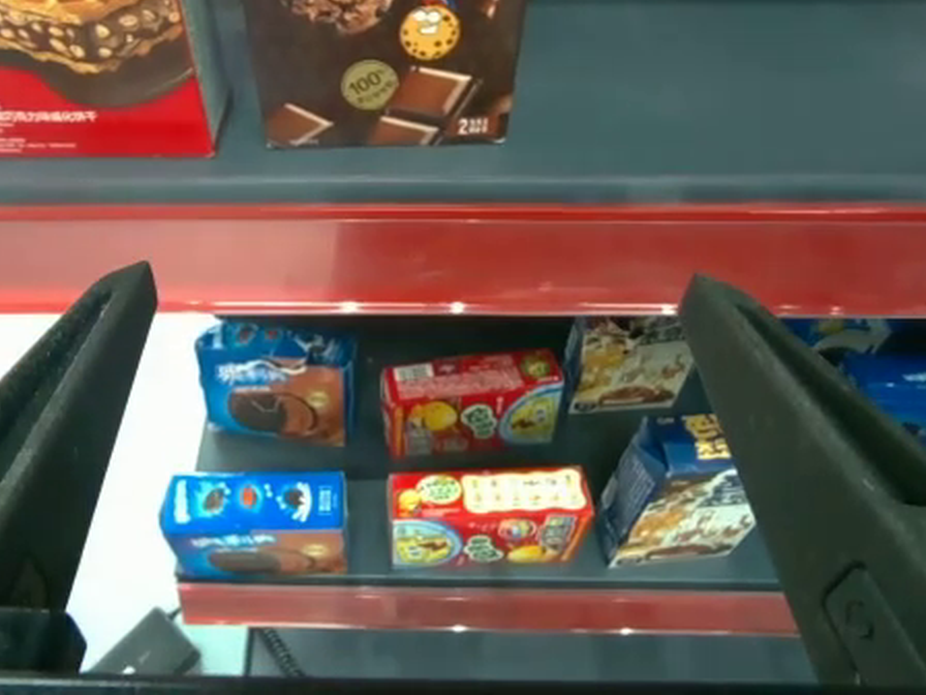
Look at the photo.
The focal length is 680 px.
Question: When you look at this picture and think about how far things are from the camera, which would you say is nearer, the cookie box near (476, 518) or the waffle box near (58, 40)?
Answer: the waffle box

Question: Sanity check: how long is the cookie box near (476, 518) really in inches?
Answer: 5.8 inches

